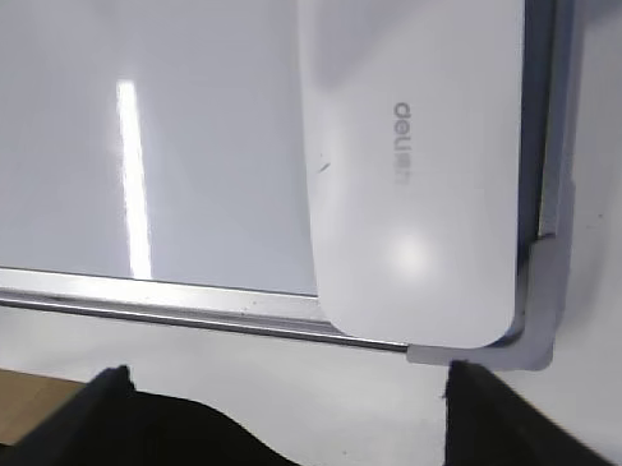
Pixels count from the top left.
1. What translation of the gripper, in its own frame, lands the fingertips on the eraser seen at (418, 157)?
Right by 40 mm, then up by 29 mm, then forward by 78 mm.
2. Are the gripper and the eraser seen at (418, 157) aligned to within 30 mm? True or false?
False.
